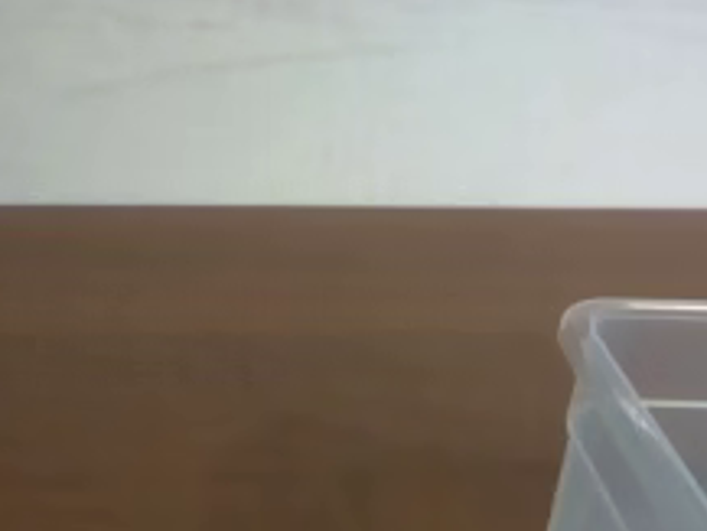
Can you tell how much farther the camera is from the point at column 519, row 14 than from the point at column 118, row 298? Roughly 109 mm
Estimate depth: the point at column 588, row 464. Roughly 339 mm
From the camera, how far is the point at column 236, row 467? Roughly 408 mm
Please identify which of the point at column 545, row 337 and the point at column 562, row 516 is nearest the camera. The point at column 562, row 516
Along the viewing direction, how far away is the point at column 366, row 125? Roughly 638 mm
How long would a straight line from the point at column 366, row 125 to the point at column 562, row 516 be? Roughly 328 mm
